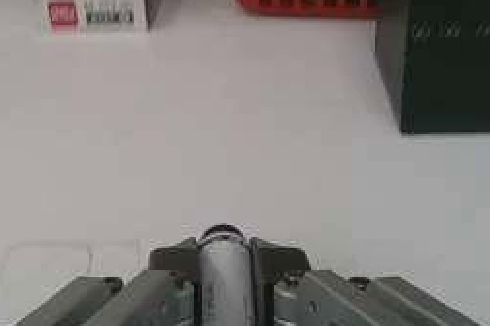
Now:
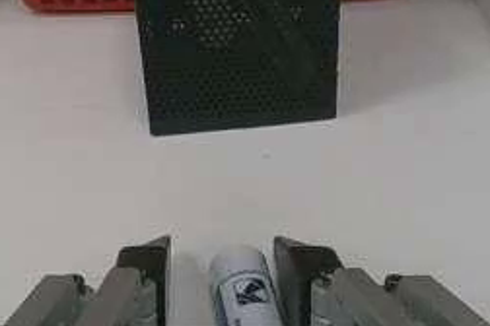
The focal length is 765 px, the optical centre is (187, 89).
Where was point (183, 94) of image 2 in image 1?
[442, 95]
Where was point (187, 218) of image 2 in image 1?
[455, 216]
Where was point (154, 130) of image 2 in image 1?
[405, 130]
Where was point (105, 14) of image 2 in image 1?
[324, 18]
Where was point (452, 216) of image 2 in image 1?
out of view
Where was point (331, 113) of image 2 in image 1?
out of view
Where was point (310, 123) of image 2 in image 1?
out of view
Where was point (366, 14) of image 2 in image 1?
out of view
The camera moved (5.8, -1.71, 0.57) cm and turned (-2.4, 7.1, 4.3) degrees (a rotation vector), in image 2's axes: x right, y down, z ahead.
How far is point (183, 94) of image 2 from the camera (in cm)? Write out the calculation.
Match in image 1: (442, 95)
Lens distortion: small
With the camera's turn undone = (442, 95) rotated by (2.4, -7.1, -4.3) degrees = (339, 48)
Disparity in x = 339 - 183 = 156 px
Pixels from centre = 339 - 187 = 152 px
Depth = (focal length × move right - pixels from centre × move ahead) / disparity = (765 × 5.8 - 152 × 0.57) / 156 = (4437 - 86.64) / 156 = 4350.36 / 156 = 27.9 cm
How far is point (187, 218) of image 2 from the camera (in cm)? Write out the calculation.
Match in image 1: (455, 216)
Lens distortion: small
With the camera's turn undone = (455, 216) rotated by (2.4, -7.1, -4.3) degrees = (359, 163)
Disparity in x = 359 - 187 = 172 px
Pixels from centre = 359 - 187 = 172 px
Depth = (focal length × move right - pixels from centre × move ahead) / disparity = (765 × 5.8 - 172 × 0.57) / 172 = (4437 - 98.04) / 172 = 4338.96 / 172 = 25.2 cm
